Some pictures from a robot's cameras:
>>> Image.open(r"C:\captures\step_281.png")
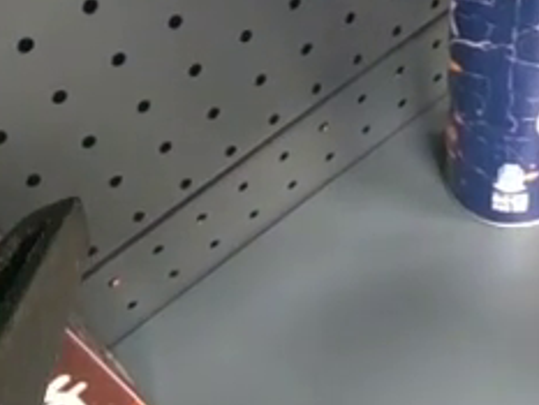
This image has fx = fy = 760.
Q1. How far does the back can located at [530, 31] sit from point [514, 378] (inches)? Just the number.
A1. 6.0

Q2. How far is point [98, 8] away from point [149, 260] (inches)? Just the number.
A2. 5.2

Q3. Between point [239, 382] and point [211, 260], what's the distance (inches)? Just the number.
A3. 2.6

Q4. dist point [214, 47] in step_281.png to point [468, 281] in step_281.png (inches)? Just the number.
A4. 6.4

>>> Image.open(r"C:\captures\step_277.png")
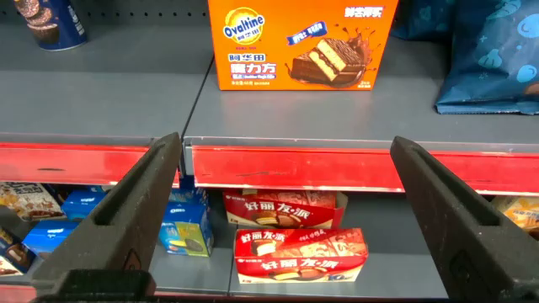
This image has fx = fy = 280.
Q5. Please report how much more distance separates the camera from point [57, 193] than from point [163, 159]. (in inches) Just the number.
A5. 19.0

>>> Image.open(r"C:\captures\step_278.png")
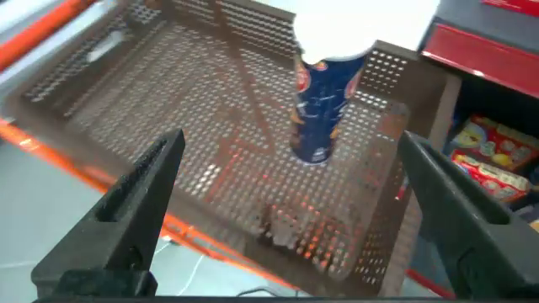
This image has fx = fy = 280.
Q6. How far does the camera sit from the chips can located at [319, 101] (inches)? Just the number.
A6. 11.0

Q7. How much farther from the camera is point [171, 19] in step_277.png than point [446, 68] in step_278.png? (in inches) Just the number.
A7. 3.4

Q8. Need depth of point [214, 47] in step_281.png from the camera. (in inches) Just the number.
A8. 12.0

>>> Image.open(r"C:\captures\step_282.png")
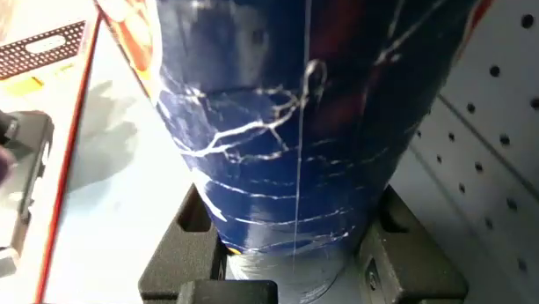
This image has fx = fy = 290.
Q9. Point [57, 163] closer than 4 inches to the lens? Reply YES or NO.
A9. NO

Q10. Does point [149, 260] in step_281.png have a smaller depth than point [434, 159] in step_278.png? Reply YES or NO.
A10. NO

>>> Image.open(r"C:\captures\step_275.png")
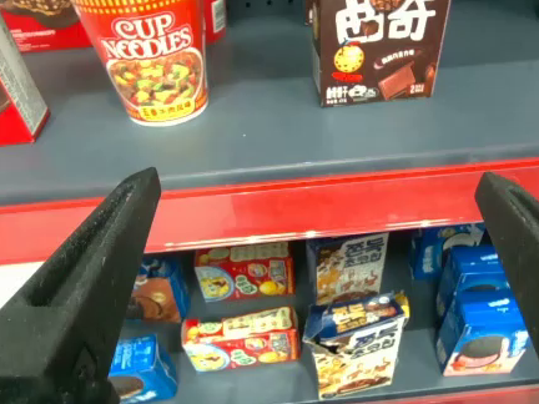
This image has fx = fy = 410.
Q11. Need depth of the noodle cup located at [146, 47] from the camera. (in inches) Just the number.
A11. 10.8

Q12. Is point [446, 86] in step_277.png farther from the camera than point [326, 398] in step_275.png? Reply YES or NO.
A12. NO

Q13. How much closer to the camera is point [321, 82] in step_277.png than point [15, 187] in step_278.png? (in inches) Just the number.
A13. 35.1

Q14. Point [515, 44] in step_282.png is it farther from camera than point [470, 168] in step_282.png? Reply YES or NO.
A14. NO

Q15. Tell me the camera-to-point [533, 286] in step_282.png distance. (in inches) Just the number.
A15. 6.0

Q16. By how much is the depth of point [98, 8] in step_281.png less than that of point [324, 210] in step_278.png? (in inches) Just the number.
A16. 4.4

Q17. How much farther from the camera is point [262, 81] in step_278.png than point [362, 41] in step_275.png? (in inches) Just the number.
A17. 6.7

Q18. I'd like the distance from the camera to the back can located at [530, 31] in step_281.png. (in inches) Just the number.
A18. 10.4

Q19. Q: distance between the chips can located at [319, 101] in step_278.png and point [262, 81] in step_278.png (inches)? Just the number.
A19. 8.0

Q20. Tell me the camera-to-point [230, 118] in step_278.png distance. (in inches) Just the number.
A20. 17.2

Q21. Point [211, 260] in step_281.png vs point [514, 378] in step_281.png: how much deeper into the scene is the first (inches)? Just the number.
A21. 2.3

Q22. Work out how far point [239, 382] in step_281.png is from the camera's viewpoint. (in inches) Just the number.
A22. 13.9

